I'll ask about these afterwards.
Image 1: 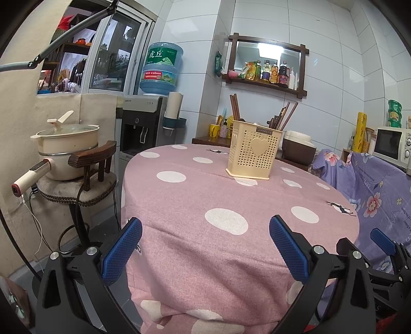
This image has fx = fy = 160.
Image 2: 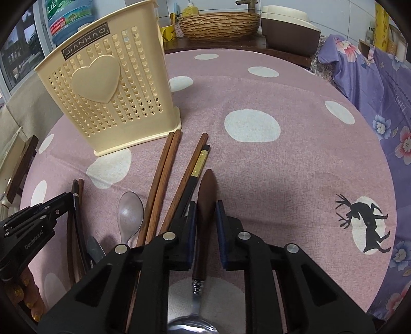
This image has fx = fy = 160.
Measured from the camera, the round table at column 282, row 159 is 150 millimetres away.
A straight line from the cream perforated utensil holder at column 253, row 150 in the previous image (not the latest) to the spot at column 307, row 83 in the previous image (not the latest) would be 1238 millimetres long.
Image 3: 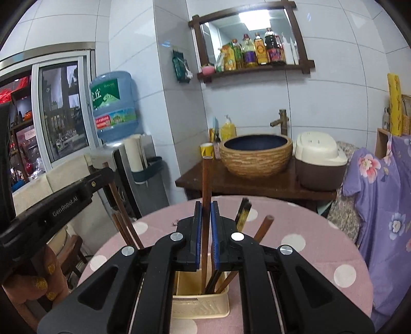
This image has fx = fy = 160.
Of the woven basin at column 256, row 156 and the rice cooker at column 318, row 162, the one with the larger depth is the woven basin.
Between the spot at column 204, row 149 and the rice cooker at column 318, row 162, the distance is 696 millimetres.
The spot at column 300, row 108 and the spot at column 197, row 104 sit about 671 millimetres from each other.
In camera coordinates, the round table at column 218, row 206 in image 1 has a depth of 279 millimetres.
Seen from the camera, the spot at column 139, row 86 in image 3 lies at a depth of 780 millimetres.
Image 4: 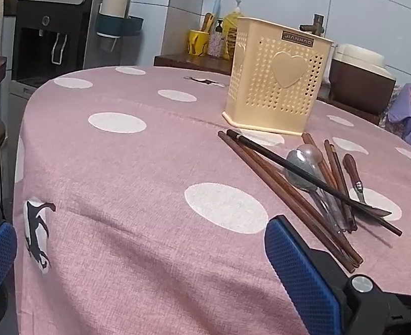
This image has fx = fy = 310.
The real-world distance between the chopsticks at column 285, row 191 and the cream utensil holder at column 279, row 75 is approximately 200 millimetres.
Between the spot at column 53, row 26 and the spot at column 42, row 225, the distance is 862 millimetres.
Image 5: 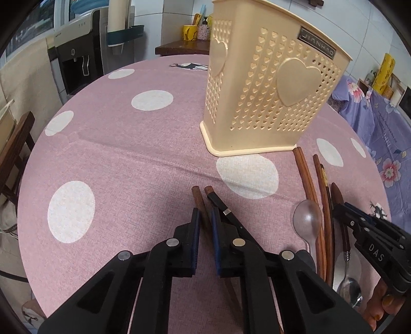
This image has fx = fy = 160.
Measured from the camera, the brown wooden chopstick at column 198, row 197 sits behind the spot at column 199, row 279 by 37 millimetres.
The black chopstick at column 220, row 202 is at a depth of 132 millimetres.
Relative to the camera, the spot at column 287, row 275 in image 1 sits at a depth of 147 millimetres.
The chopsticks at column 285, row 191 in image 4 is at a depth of 289 millimetres.
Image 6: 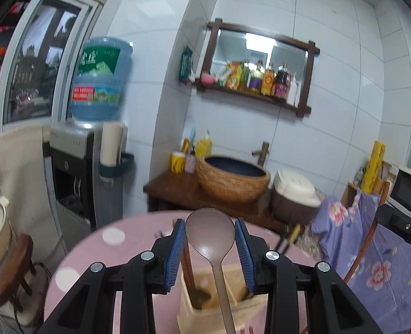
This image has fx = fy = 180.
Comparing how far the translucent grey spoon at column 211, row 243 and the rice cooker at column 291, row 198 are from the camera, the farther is the rice cooker.
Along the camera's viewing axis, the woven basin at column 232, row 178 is 723 millimetres out.
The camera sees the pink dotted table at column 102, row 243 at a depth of 381 millimetres.
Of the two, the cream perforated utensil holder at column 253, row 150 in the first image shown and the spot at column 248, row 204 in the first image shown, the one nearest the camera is the spot at column 248, row 204 in the first image shown.
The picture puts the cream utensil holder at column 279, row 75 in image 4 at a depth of 418 millimetres.
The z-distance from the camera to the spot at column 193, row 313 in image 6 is 152 millimetres.
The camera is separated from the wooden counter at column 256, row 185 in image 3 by 652 millimetres.
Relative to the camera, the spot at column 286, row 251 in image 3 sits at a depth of 60 millimetres.
